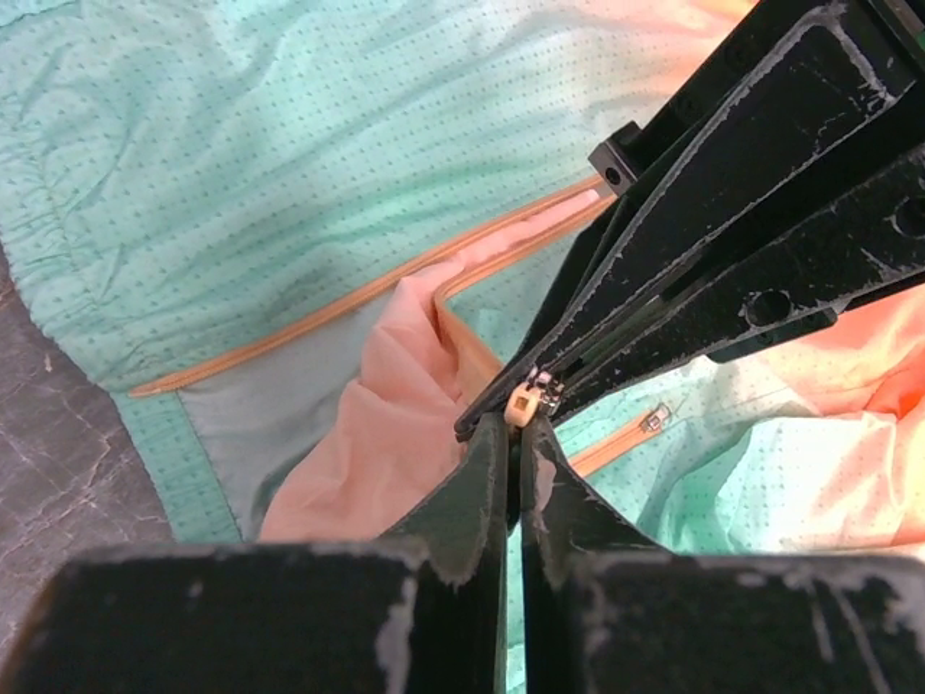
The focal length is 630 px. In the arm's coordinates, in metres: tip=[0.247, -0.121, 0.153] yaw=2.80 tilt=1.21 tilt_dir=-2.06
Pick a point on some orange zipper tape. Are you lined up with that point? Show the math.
Orange zipper tape: at (179, 379)
Going straight down, the gripper lands at: (406, 481)
Gap right in the image ≈ -0.093 m
Gap up in the image ≈ 0.037 m
Image right, in the arm's axes = (cos(yaw), sin(yaw)) = (cos(2.80), sin(2.80)) = (-0.942, 0.335)
Image up, in the arm's axes = (-sin(yaw), cos(yaw)) = (-0.335, -0.942)
Move = gap right × image right + gap up × image up = -0.093 × (-0.942, 0.335) + 0.037 × (-0.335, -0.942) = (0.075, -0.066) m
New position = tip + move = (0.247, -0.121) + (0.075, -0.066) = (0.322, -0.187) m
Length of the move = √(0.075² + (-0.066)²) = 0.100 m
Lined up (within 0.02 m)? 0.100 ≥ 0.02, so no
